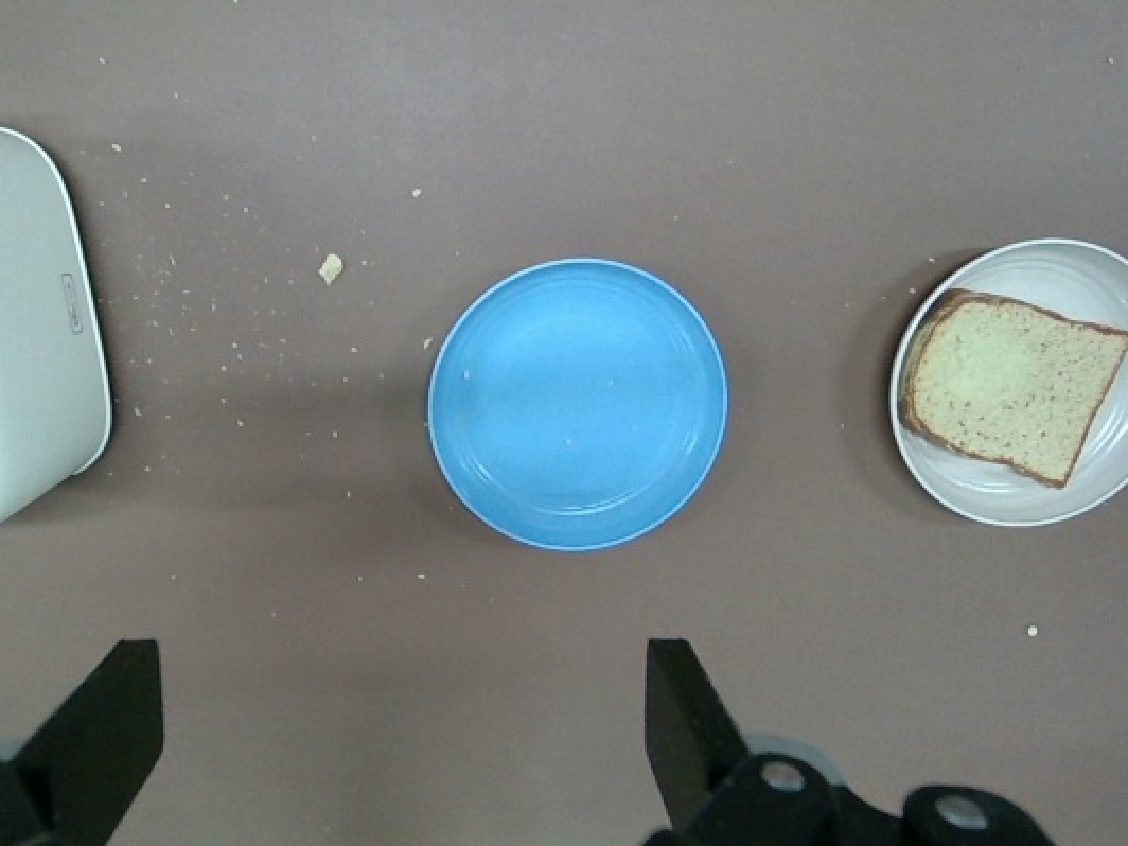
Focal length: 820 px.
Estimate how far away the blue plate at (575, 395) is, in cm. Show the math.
Physical size ≈ 19.7 cm
Edge pixels: (429, 404), (726, 404)
Size in the image = 726 - 429 = 297 px
Distance from the camera = focal length * physical size / size in the image = 820 * 19.7 / 297 = 54.4 cm
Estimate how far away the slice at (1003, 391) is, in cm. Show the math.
Physical size ≈ 10.9 cm
Edge pixels: (979, 460), (1035, 306)
Size in the image = sqrt((1035 - 979)^2 + (460 - 306)^2) = 164 px
Distance from the camera = focal length * physical size / size in the image = 820 * 10.9 / 164 = 54.5 cm
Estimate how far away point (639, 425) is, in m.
0.56
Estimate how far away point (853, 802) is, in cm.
10.4
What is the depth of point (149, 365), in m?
0.56
